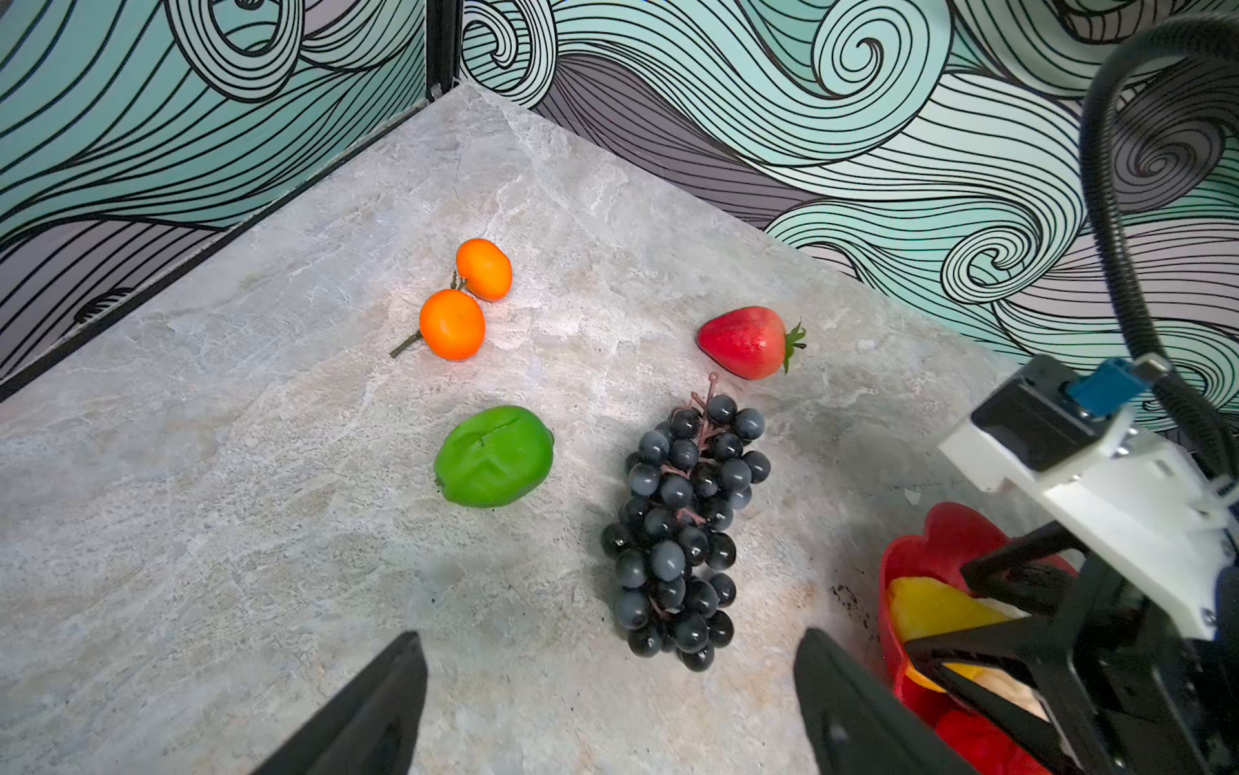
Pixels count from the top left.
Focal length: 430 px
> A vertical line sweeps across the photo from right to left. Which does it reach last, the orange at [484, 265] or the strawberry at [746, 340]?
the orange
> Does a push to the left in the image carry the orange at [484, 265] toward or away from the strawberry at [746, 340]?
away from
